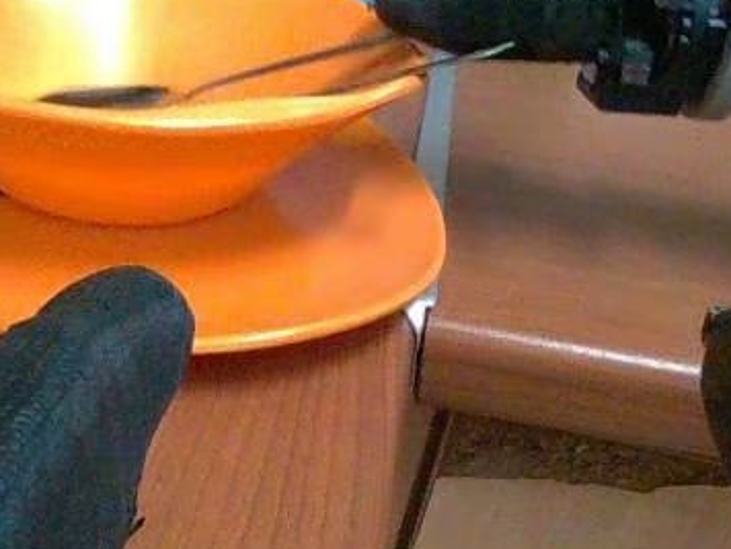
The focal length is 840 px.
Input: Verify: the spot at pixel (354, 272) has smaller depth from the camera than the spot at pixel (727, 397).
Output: Nope
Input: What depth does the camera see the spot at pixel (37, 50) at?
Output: 0.311 m
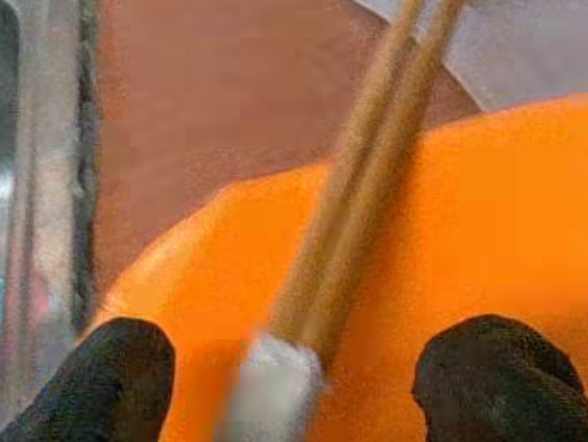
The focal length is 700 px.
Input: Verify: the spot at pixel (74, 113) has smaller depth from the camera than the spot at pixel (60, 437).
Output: Nope
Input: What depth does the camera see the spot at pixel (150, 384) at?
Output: 0.088 m
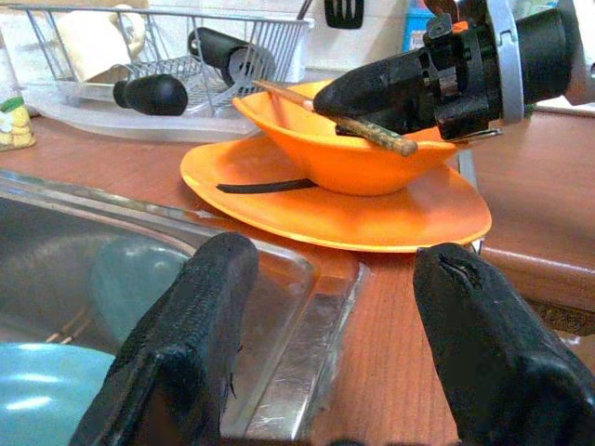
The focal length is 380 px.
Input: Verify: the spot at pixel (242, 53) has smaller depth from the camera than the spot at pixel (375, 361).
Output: Nope
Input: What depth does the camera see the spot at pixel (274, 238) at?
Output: 0.234 m
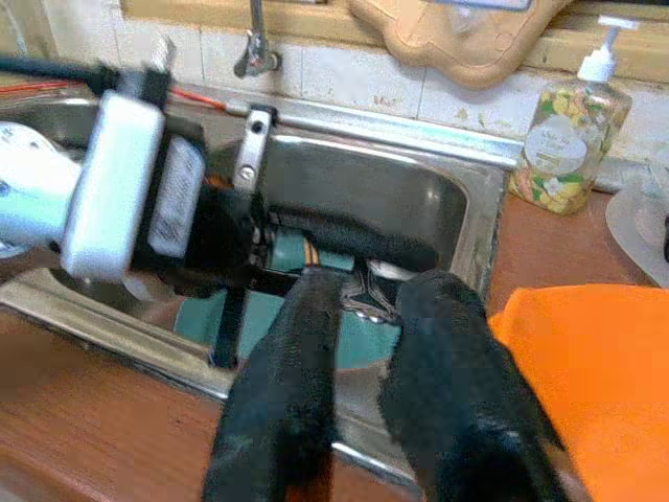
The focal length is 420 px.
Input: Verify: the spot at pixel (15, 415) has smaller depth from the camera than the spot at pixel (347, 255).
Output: Nope
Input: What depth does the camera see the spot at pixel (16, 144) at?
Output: 0.177 m
